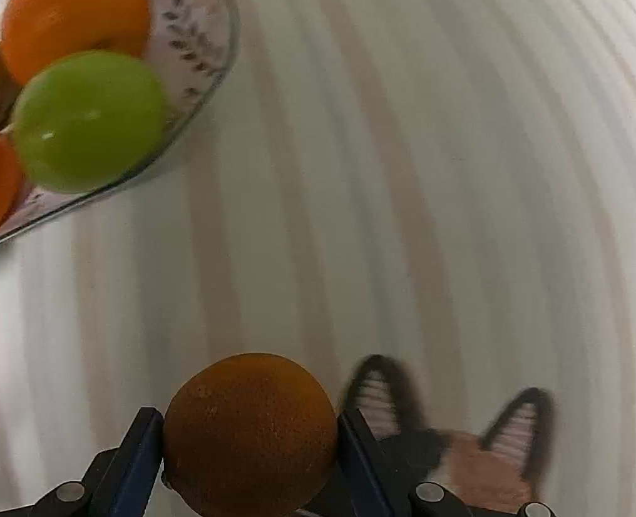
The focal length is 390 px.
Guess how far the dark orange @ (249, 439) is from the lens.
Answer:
0.086 m
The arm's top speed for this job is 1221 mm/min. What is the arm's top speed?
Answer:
The arm's top speed is 1221 mm/min.
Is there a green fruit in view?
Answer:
Yes, there is.
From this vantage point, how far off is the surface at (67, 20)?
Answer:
0.106 m
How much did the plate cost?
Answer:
Can't tell from the photo.
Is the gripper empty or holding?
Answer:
Holding
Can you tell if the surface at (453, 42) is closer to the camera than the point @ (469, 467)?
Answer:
no
